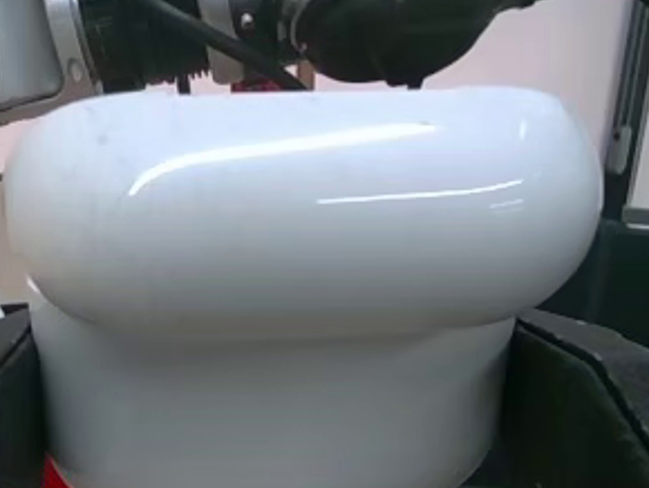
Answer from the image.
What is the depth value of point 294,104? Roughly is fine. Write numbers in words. Eight centimetres.
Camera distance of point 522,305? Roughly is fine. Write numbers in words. Eight centimetres.
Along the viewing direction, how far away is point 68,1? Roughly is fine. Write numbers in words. Twenty-nine centimetres.
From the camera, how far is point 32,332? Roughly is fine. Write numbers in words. Nine centimetres.
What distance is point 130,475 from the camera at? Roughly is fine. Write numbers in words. Nine centimetres.
